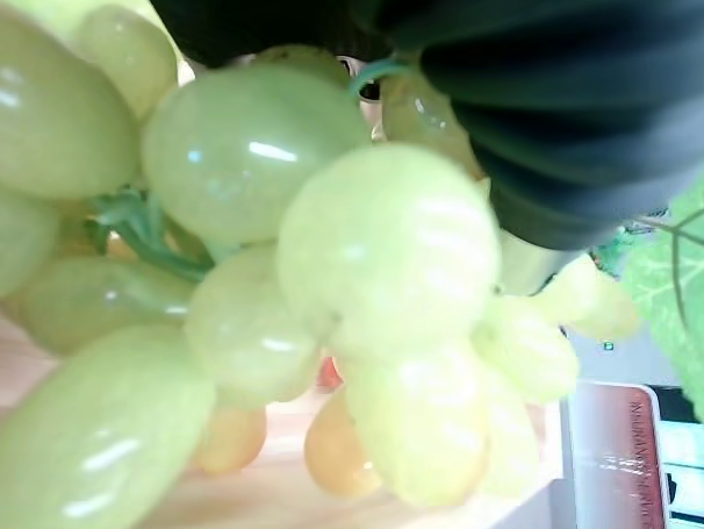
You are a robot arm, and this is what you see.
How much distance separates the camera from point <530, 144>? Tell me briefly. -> Approximately 5.4 cm.
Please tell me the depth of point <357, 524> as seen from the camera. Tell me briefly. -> Somewhere near 9.9 cm.
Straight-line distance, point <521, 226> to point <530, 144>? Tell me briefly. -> Just about 2.3 cm.
